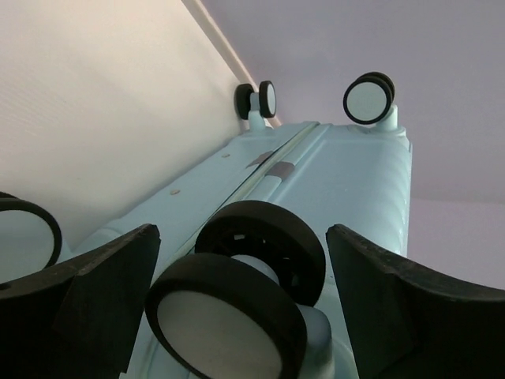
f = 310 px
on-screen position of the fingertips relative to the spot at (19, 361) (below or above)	above
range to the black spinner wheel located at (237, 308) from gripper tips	59 millimetres
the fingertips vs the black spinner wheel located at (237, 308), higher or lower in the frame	higher
